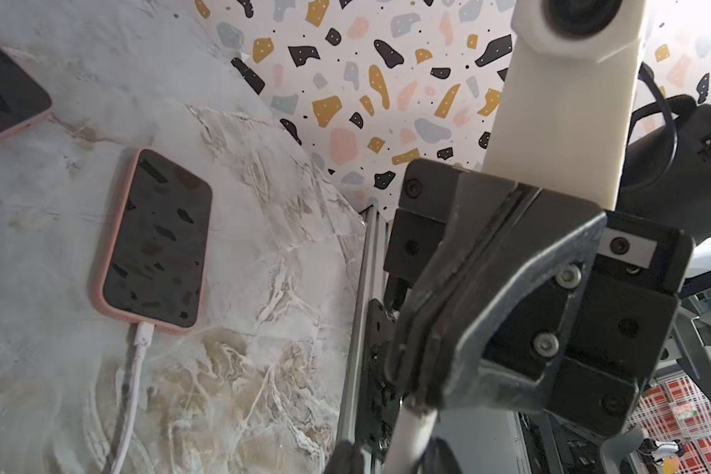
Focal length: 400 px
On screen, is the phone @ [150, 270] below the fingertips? No.
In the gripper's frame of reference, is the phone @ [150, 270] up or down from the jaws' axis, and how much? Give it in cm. It's 7.2cm down in the gripper's frame.
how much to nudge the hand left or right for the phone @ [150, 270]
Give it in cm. 18.5cm to the left, roughly.
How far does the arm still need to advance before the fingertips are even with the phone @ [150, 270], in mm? 197mm in the pointing direction.
